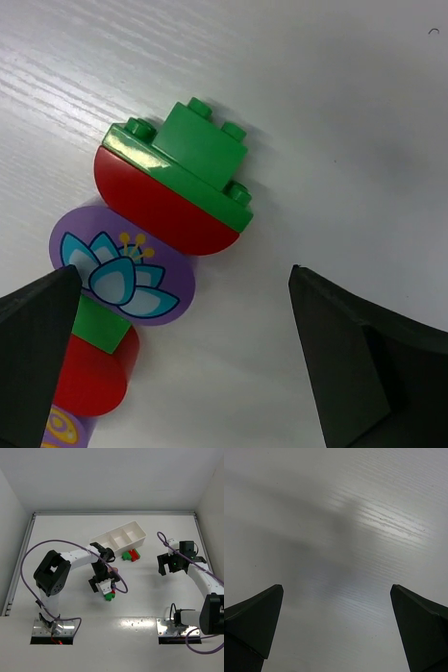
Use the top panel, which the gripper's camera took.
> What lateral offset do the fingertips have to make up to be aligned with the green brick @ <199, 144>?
Approximately 0.7 cm to the right.
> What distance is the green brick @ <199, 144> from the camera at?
The depth is 14.0 cm.
